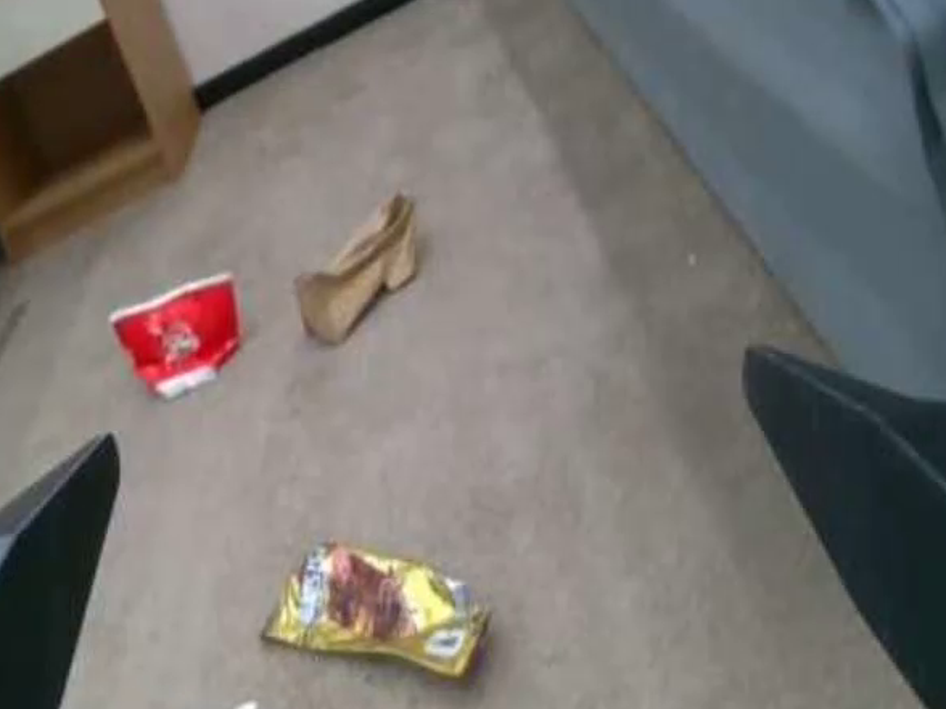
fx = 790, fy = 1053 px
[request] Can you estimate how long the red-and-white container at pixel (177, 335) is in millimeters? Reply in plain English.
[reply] I'd say 137 millimeters.
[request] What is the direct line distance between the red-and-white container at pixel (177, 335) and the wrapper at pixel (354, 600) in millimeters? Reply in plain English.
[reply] 459 millimeters
